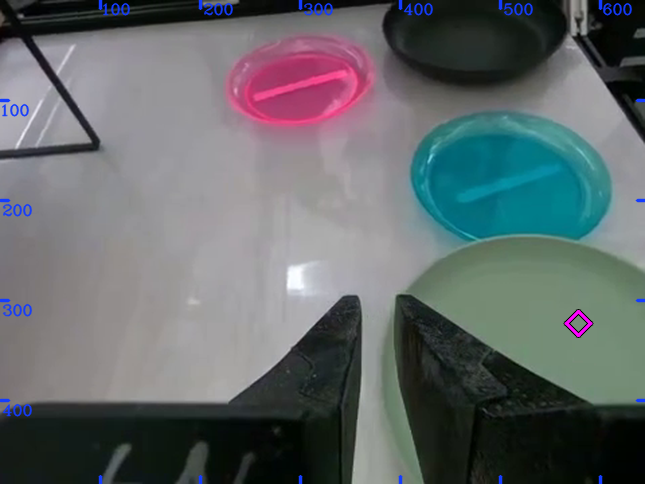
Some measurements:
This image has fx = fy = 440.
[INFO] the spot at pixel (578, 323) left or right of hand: right
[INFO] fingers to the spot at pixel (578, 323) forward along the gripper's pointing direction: 0.155 meters
